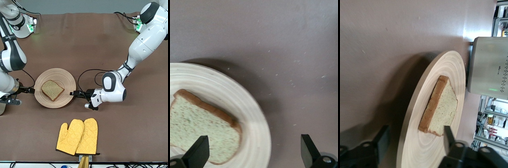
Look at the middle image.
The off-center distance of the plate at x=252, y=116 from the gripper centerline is 10 mm left.
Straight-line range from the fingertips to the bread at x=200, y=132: 162 mm.
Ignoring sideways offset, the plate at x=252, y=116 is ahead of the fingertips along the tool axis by 101 mm.
